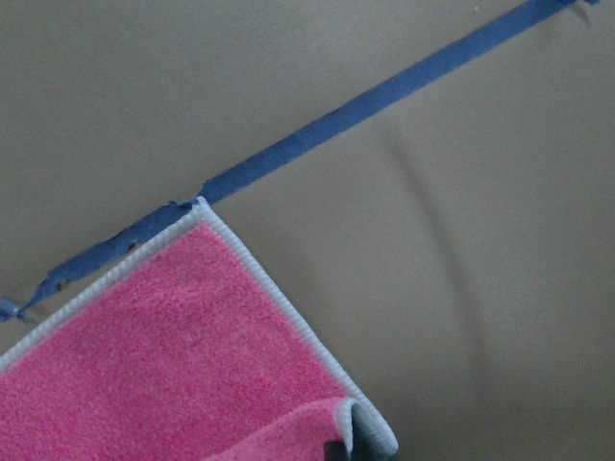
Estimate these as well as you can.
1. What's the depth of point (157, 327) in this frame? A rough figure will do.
roughly 8 in
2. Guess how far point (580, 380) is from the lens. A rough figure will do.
roughly 8 in
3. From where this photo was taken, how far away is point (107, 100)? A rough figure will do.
roughly 8 in
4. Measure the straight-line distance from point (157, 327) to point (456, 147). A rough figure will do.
roughly 6 in
